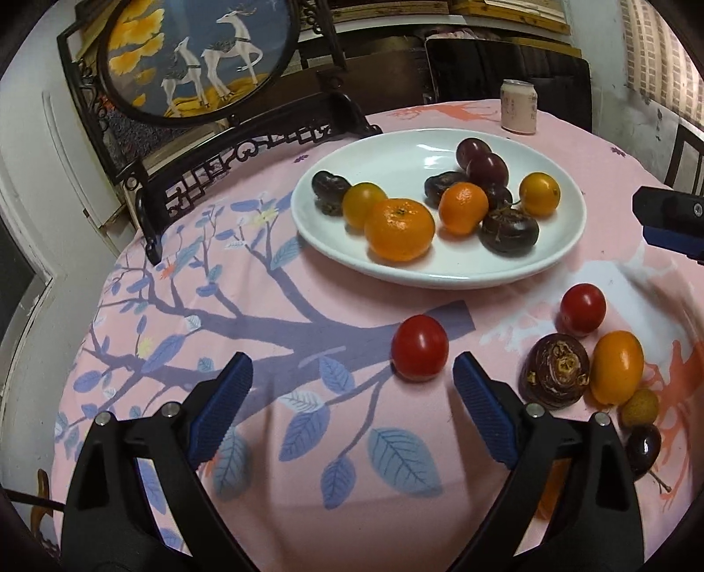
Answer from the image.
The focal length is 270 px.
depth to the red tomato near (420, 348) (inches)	5
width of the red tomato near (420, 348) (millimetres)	29
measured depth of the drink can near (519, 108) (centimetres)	30
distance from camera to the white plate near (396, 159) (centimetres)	29
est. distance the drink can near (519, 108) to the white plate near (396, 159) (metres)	0.25
